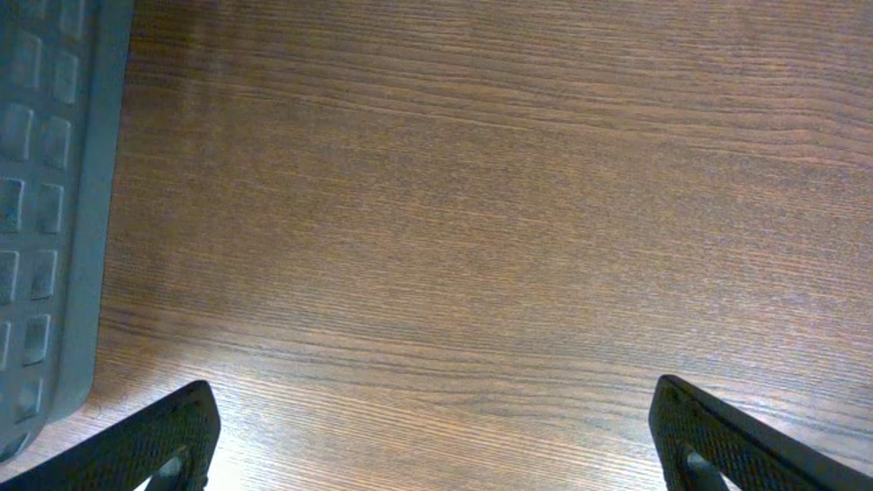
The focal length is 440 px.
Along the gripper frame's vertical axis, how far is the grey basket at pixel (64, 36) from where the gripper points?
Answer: The gripper should go 7 centimeters up.
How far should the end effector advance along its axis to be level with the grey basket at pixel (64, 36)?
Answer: Around 20 centimeters to go.
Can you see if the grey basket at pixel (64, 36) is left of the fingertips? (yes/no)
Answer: yes
